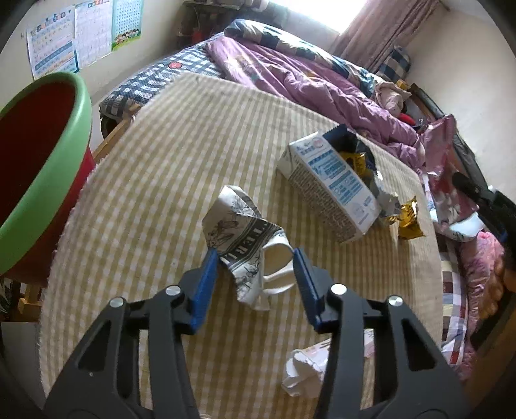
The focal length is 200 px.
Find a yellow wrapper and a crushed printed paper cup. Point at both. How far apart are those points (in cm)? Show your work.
Yellow wrapper: at (409, 228), depth ≈ 20.9 cm
Crushed printed paper cup: at (255, 249), depth ≈ 12.9 cm
Difference in the image plane ≈ 20.7 cm
Depth difference = 20.9 − 12.9 = 8.0 cm
Distance = √(difference in the image plane² + depth difference²) = √(20.7² + 8.0²) = 22.2 cm
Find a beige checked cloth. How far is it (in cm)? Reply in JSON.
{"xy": [131, 236], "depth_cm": 13.0}
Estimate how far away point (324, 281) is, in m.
0.084
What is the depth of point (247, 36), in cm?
112.6
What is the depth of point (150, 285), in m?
0.119
